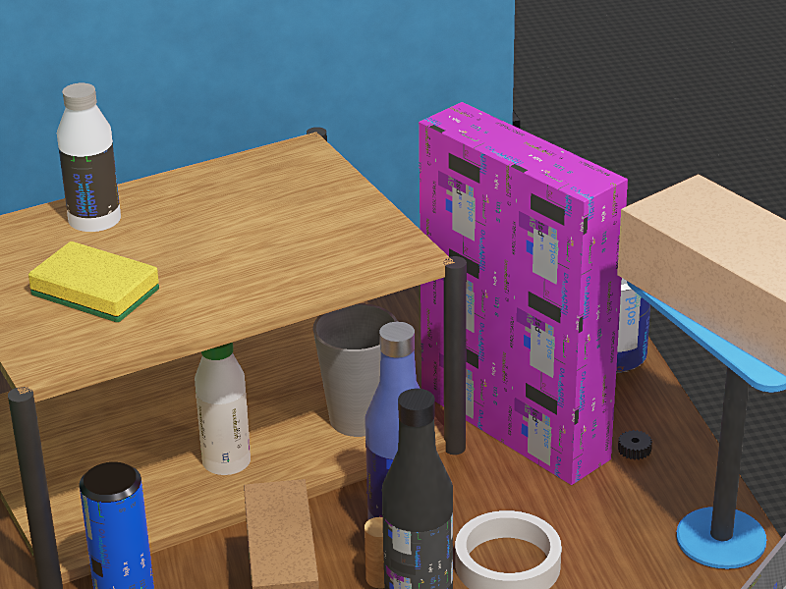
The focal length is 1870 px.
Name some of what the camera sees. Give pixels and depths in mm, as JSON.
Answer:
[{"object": "sponge", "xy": [93, 281], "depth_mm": 1662}, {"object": "box", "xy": [280, 536], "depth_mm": 1591}]

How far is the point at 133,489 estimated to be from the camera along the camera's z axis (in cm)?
158.9

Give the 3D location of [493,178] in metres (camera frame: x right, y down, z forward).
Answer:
(0.091, -0.105, 1.695)

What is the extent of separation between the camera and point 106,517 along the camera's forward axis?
62.53 inches

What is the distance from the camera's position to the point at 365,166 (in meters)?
2.408

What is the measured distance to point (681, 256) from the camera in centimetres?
154.6

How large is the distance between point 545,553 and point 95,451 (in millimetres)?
454

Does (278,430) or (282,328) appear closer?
(278,430)

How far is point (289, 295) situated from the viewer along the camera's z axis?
5.513 feet

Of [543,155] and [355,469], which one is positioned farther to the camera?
[355,469]

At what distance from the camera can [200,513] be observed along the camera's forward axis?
1.745m

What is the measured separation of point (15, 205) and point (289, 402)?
59.9 cm

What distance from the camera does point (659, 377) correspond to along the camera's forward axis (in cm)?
193.4

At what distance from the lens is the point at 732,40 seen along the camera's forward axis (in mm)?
3980

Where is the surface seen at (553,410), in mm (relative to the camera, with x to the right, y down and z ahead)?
(152, 110, 1764)

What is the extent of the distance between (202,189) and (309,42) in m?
0.504

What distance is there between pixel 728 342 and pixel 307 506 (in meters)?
0.389

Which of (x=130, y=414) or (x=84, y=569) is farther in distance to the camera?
(x=130, y=414)
